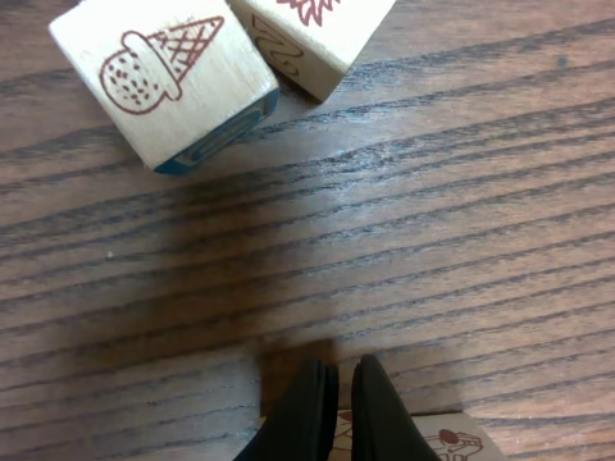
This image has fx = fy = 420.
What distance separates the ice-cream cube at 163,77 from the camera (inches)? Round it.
3 in
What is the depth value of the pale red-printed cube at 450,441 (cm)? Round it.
10 cm
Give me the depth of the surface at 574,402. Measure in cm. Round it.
13 cm
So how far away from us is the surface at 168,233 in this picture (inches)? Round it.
4 in
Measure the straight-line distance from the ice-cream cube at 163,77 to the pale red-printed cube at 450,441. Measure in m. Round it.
0.11 m
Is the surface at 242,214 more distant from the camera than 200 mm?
No
